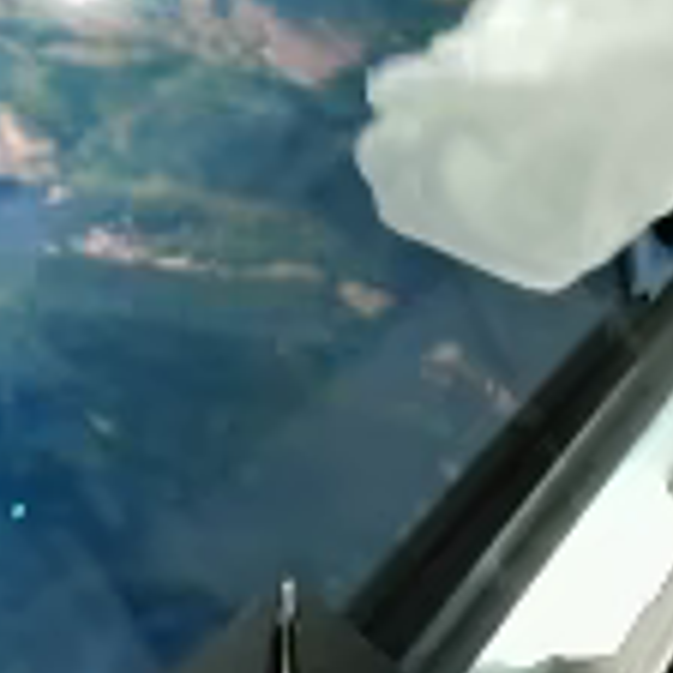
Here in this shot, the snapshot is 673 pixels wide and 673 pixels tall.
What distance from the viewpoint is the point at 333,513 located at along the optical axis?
697 mm

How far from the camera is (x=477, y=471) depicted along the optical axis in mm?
788

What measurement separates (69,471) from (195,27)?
0.770ft

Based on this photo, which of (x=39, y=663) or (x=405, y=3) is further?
(x=405, y=3)

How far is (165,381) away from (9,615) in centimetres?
13.3

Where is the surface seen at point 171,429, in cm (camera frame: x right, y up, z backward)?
(-7.3, -4.1, -63.2)

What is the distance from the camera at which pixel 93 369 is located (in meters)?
0.61

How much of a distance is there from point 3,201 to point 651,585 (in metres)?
0.48

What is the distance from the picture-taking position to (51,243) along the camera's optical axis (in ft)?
1.99

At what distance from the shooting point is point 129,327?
2.055 feet

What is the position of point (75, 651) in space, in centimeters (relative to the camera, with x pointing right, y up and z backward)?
(-10.5, -12.7, -56.9)

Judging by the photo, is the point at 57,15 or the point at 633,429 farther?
the point at 633,429

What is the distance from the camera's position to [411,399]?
0.76 m

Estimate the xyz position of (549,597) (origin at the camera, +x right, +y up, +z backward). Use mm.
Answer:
(118, -145, -798)

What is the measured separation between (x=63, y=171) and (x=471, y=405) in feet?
0.93

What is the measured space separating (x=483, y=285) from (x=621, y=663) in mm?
234

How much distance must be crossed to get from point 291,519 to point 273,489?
1.8 cm

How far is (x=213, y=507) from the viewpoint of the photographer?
64.0 cm

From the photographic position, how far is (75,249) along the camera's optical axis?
61.4cm

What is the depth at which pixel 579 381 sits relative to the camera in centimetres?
88.0
